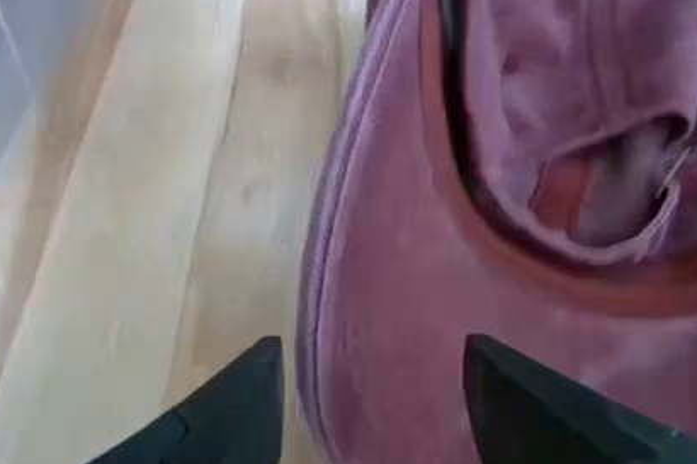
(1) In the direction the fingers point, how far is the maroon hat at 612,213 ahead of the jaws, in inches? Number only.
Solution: 3.0
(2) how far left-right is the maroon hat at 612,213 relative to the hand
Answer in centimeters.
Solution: 8.0 to the right
